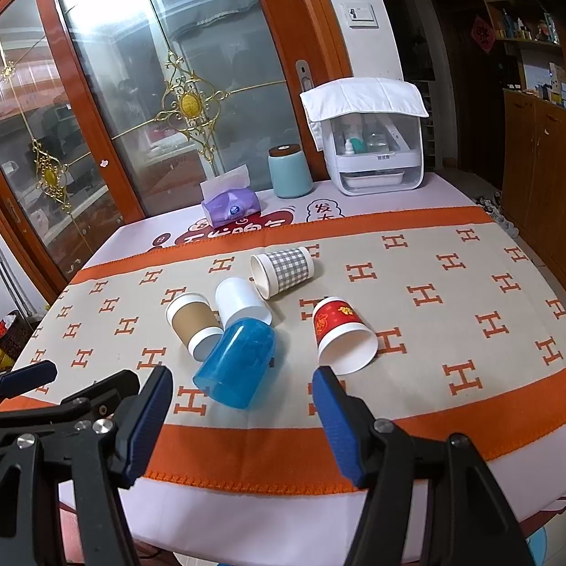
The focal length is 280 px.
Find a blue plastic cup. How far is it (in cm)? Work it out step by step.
Location: (232, 371)
Edge pixels: (215, 400), (266, 324)
Size in the image = √((266 − 215)² + (400 − 324)²) = 92 px
Real size ≈ 11.0 cm
Distance from the camera = focal length × real size ÷ size in the image = 280 × 11.0 ÷ 92 = 33.5 cm
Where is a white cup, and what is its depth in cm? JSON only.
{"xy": [237, 297], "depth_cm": 38.9}
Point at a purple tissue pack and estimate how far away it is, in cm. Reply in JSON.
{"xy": [235, 204], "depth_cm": 68.5}
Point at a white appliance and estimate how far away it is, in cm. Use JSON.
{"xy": [364, 124], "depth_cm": 53.5}
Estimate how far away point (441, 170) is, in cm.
237.5
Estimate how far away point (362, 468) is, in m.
0.07
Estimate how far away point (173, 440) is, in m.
0.31
